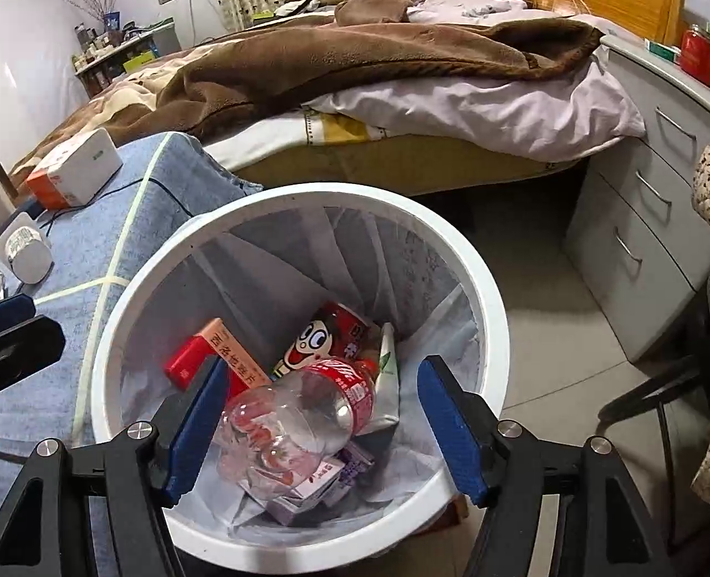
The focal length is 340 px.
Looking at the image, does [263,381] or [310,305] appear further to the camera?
[310,305]

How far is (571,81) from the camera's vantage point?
0.465 m

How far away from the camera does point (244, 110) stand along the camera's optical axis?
58.0cm

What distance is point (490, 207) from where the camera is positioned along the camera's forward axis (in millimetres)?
927

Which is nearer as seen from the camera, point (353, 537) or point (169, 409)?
point (169, 409)

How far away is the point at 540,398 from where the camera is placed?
1.937ft

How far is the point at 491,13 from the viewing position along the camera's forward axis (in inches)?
33.51

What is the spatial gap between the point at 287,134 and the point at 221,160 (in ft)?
0.414

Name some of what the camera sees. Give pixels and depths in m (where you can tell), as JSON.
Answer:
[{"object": "red medicine box", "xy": [210, 348]}, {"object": "clear plastic bottle", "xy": [295, 414]}, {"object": "white trash bin", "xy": [491, 309], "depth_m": 0.158}]

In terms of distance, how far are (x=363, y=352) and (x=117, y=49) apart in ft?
8.546

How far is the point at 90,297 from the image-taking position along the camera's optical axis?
0.210 m

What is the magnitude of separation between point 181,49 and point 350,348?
278.5 cm

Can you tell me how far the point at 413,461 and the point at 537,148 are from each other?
55.1 centimetres

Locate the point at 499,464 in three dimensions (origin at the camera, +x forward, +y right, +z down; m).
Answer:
(0.067, 0.034, 0.041)

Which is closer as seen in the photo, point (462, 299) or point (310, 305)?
point (462, 299)

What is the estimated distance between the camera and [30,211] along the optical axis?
0.325 metres

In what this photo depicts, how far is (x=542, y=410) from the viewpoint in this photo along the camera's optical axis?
0.575 m

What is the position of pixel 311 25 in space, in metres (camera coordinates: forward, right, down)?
(1.175, -0.160, -1.157)
